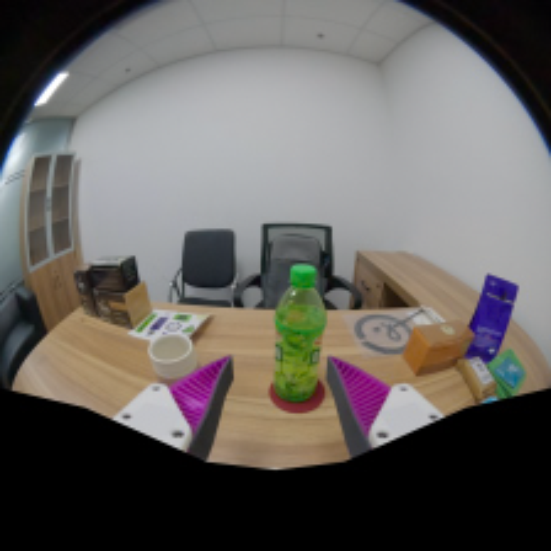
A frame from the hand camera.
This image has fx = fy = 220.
Query: Turned upside down by a half turn, would the image show the booklet in its right half?
Result: yes
Query: Scanning the picture right to left like Arabic text, which would you reach first, the green plastic bottle at (x=298, y=338) or the white cup?
Result: the green plastic bottle
Query: If a robot used the booklet's position as its estimate of where the green plastic bottle at (x=298, y=338) is, which way would that estimate be off in the image, right or left?
Result: left
